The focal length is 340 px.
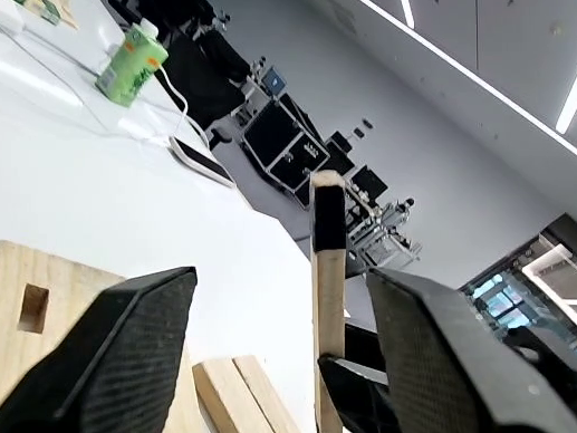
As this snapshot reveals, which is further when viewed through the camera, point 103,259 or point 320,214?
point 103,259

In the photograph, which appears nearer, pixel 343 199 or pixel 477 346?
pixel 477 346

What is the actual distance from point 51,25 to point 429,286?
853 mm

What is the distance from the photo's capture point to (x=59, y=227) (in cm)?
29.1

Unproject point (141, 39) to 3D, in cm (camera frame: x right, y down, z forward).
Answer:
(-24.5, -29.0, 58.8)

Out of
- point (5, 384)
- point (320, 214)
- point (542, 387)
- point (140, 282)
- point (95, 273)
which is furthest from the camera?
point (95, 273)

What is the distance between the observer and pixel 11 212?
0.264 m

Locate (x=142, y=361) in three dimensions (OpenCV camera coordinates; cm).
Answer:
(-3.0, 3.0, 6.5)

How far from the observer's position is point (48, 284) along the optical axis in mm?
210

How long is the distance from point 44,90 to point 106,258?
301mm

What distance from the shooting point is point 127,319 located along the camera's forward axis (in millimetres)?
61

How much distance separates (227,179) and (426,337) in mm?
699

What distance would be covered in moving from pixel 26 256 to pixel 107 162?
0.254 m

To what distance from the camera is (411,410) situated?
0.071 m

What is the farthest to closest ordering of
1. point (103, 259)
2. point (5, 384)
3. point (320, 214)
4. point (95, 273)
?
point (103, 259) → point (95, 273) → point (5, 384) → point (320, 214)

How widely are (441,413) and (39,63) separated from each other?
0.654 metres

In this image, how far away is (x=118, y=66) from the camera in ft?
1.971

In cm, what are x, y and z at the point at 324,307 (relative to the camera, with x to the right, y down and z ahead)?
(1.3, 3.4, 12.1)

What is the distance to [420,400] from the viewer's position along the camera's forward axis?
0.067 meters

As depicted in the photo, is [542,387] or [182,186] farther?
[182,186]

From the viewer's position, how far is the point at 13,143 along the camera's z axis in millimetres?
332

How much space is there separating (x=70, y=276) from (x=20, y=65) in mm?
398

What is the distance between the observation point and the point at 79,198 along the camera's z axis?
342 millimetres
